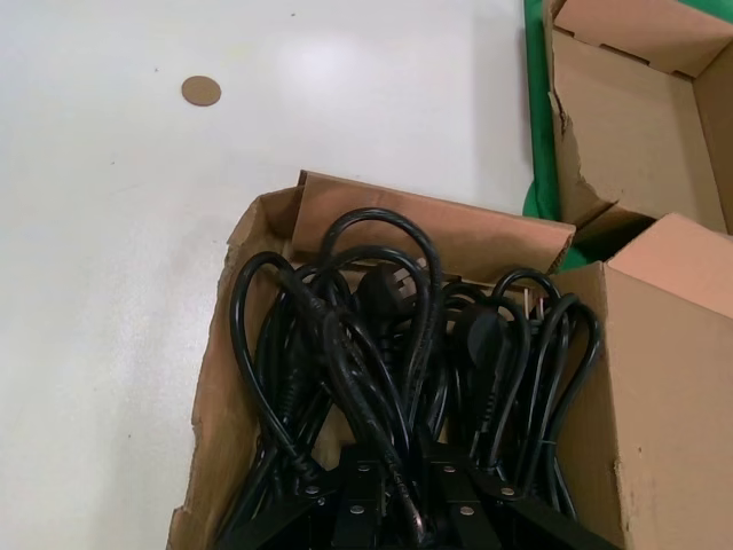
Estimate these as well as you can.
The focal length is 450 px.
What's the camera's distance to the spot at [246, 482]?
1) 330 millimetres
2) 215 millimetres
2
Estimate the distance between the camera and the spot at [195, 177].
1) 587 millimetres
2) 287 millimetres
2
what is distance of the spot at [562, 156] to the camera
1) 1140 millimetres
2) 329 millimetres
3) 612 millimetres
2
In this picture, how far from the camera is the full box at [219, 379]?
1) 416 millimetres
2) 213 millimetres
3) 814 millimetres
2
